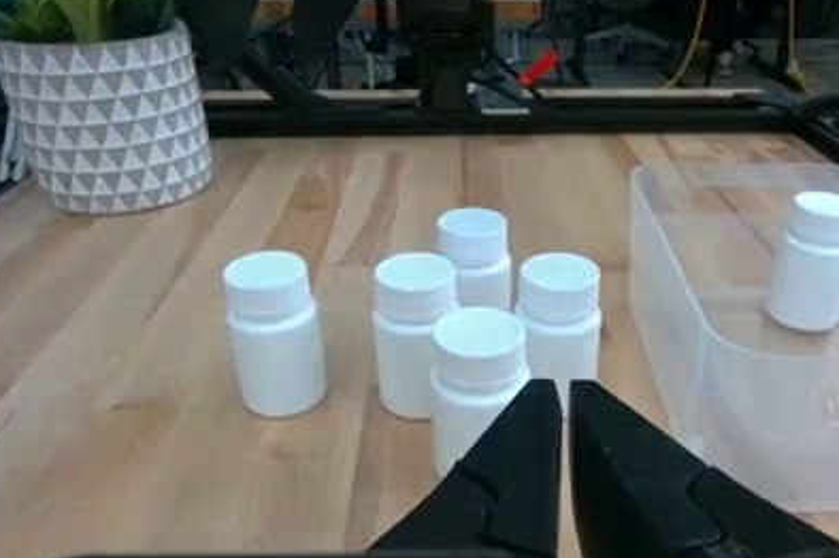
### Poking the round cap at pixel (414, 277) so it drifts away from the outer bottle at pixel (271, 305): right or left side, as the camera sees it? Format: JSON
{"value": "left"}

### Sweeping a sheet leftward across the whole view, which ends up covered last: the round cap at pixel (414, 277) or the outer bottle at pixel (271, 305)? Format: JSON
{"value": "the outer bottle"}

